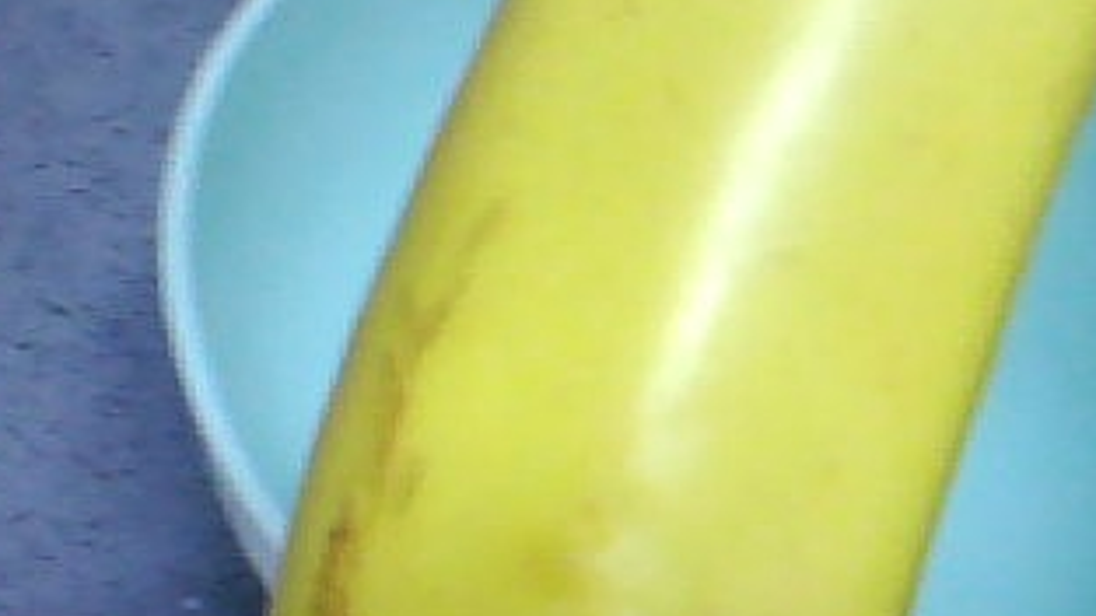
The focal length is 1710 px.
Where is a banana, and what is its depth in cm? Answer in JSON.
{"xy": [674, 348], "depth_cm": 9.6}
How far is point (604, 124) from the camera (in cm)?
10.0
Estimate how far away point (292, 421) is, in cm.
30.9
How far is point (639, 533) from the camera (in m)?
0.09
